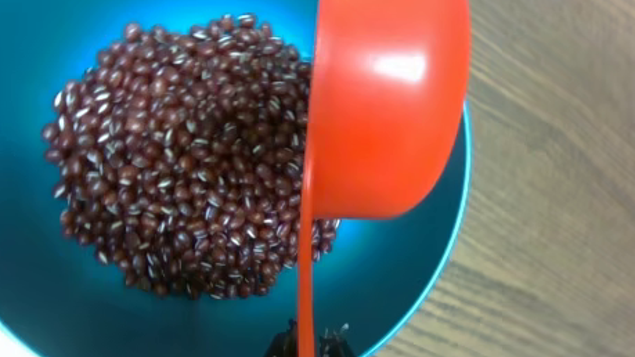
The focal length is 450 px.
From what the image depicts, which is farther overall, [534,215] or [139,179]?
[534,215]

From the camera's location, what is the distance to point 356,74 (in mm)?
87

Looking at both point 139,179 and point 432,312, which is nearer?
point 139,179

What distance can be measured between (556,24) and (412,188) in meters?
0.256

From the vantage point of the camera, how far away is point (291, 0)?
0.187 m

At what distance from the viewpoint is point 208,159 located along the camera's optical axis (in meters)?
0.182

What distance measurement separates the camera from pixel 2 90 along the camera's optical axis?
0.148m

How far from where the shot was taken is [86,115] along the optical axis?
6.87 inches

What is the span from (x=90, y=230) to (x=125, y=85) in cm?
5.9

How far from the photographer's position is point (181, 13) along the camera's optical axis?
0.623 ft

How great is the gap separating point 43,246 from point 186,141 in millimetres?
63

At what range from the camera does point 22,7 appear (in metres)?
0.143

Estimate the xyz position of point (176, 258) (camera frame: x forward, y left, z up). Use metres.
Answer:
(0.186, 0.059, -0.033)

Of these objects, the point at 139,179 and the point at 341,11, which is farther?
the point at 139,179

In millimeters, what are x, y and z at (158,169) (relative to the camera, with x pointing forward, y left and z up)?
(177, 63, 3)

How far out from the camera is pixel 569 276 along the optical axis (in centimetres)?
28.8

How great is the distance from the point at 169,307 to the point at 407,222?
4.05 inches

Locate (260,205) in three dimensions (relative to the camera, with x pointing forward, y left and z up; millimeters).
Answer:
(191, 24, -12)

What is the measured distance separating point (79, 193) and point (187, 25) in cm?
8.3

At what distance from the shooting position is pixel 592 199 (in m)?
0.294

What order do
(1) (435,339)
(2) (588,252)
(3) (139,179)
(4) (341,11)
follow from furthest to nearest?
(2) (588,252) → (1) (435,339) → (3) (139,179) → (4) (341,11)

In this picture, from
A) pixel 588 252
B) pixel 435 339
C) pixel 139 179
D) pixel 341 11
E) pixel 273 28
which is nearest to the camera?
pixel 341 11

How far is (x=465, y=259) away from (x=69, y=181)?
21.5 centimetres
